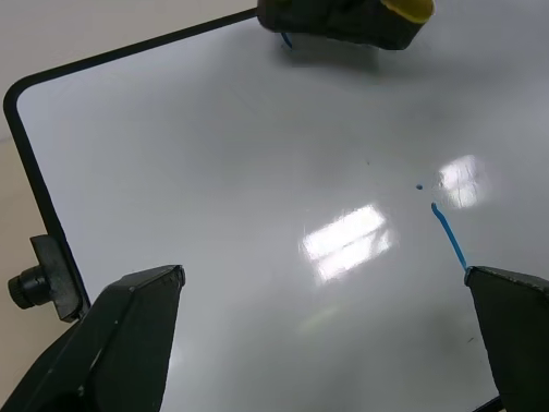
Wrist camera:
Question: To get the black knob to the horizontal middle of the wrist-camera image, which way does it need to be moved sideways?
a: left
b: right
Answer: b

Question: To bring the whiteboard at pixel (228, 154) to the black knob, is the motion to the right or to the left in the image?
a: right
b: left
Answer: b

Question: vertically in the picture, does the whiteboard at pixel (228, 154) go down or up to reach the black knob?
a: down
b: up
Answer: a

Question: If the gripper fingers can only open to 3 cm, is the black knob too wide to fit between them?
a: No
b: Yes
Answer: a

